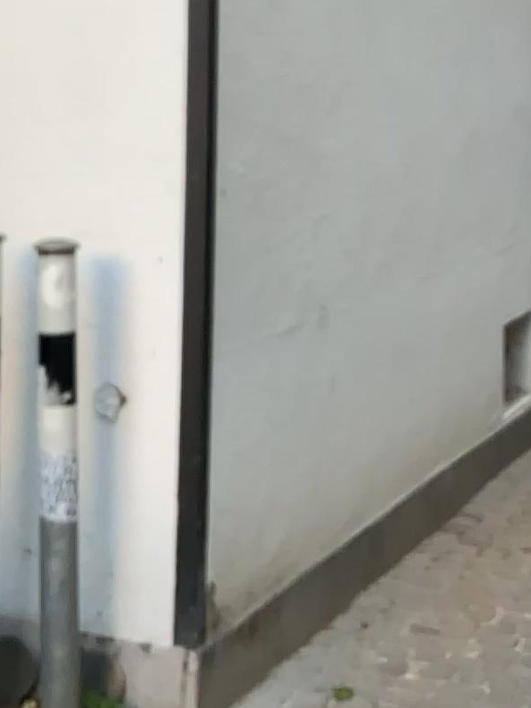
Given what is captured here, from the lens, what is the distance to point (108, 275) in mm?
3118

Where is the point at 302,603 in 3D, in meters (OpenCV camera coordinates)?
(0.10, 0.62, 3.77)

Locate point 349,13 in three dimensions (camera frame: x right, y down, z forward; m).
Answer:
(0.22, -0.92, 3.84)

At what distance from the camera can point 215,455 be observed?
3189 millimetres

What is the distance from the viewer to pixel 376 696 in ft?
10.8

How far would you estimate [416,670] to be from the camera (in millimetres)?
3468

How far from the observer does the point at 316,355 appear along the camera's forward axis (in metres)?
3.75

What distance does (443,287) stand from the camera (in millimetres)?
4867

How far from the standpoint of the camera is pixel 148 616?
313 cm

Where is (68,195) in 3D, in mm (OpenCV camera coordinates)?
(-422, -343, 3137)

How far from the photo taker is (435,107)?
468 centimetres

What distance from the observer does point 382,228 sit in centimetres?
421
